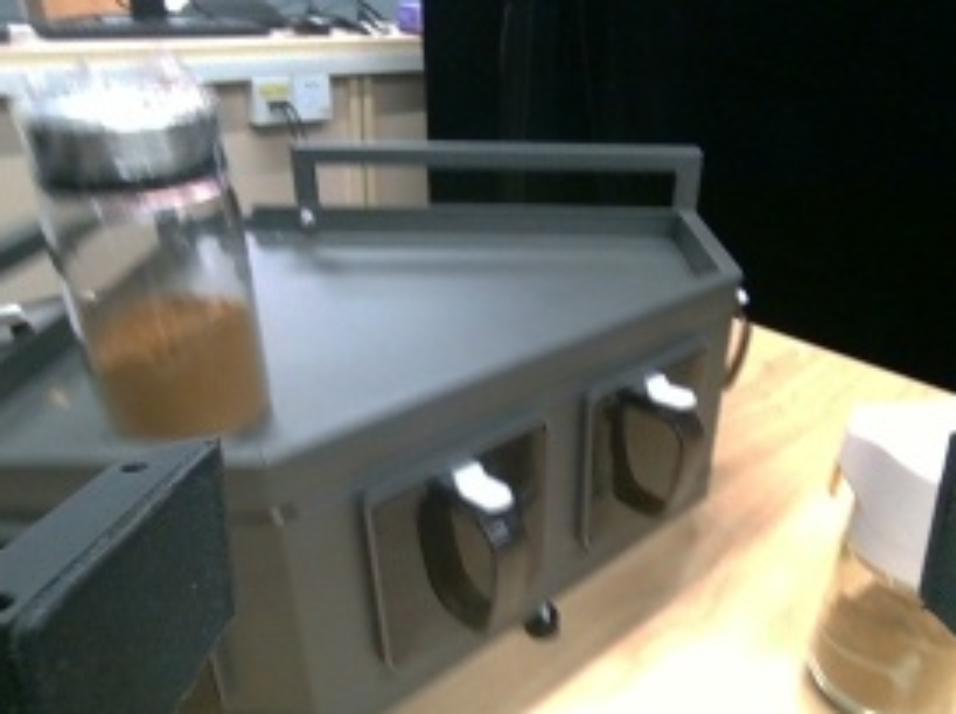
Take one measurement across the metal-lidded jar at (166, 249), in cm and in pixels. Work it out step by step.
True size ≈ 4.5 cm
Edges: (61, 273), (242, 232)
Size in the image = √((242 - 61)² + (273 - 232)²) = 186 px
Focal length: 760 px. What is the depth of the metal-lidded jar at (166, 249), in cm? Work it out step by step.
Distance = focal length × true size / size in the image = 760 × 4.5 / 186 = 18.4 cm
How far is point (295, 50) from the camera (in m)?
1.64
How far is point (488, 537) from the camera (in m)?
0.22
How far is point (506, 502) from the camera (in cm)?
21.7
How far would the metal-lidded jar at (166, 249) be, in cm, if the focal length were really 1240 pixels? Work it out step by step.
Distance = focal length × true size / size in the image = 1240 × 4.5 / 186 = 30.0 cm
